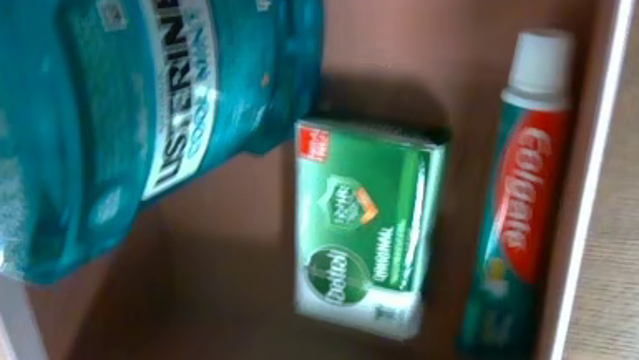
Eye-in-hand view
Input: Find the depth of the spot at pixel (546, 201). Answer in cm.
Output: approximately 18.3 cm
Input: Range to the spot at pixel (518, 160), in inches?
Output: approximately 7.1 in
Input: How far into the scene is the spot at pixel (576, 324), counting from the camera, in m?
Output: approximately 0.214 m
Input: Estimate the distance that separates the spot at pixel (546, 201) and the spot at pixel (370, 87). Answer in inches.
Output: approximately 3.2 in
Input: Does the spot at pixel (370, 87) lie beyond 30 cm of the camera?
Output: no
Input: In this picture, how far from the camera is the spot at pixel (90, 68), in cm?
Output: approximately 11.3 cm
